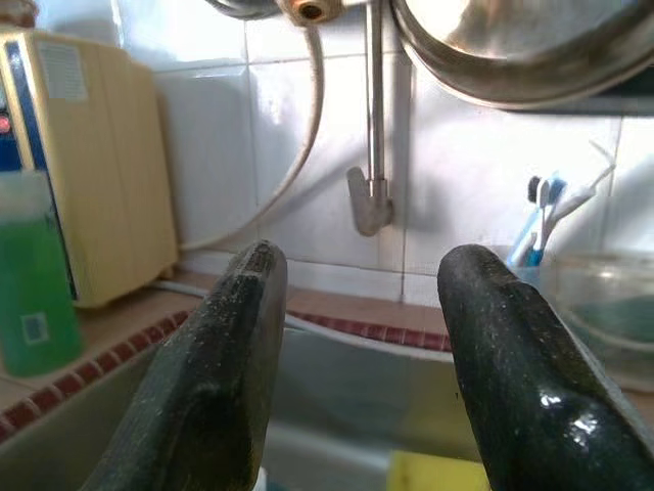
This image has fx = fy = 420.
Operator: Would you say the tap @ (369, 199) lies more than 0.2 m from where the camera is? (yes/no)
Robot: Yes.
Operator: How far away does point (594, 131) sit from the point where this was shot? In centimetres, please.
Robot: Around 37.4 cm.
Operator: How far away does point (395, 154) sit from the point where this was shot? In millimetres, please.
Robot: Around 443 mm.
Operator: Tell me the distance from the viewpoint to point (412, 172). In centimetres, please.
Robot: Around 44.2 cm.
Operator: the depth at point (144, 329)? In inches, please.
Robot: Around 16.8 in.
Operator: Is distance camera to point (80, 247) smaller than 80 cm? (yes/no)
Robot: Yes.
